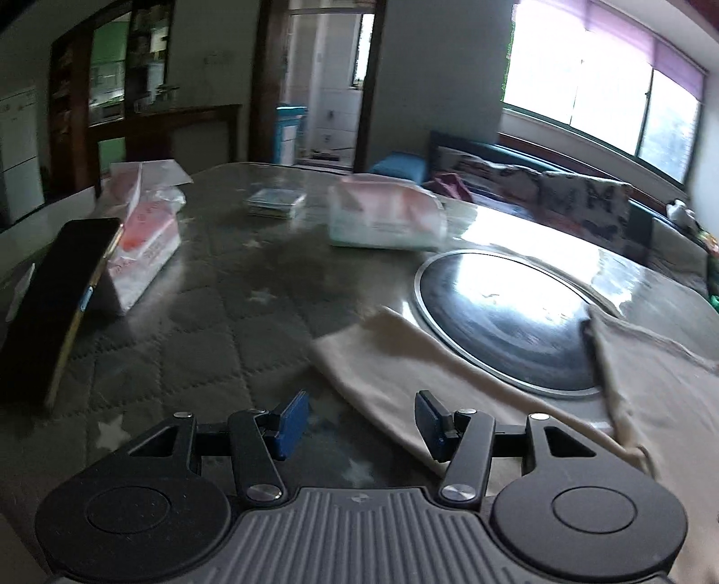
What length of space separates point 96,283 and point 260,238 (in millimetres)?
192

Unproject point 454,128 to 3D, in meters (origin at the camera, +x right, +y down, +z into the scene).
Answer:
(0.558, -1.120, 1.731)

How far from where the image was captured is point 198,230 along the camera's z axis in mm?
355

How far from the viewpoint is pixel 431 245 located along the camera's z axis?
350mm

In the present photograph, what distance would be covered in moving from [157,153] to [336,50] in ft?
8.778

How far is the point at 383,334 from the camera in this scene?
23.3cm

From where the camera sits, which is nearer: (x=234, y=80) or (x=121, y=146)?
(x=234, y=80)

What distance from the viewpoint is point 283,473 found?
14.8 centimetres

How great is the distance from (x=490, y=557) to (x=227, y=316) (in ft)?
0.774

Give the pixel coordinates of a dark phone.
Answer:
(59, 306)

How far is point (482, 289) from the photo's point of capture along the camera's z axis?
32.6 cm

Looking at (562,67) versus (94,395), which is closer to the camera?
(94,395)

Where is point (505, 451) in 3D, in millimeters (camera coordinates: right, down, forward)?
(47, 44, 95)

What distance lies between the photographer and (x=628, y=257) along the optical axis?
62.74 inches

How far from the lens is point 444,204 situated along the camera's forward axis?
54.2 cm

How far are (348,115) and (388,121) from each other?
2.302 m

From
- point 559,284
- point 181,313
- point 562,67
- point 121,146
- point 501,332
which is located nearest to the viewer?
point 181,313

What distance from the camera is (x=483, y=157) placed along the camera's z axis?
169.7cm
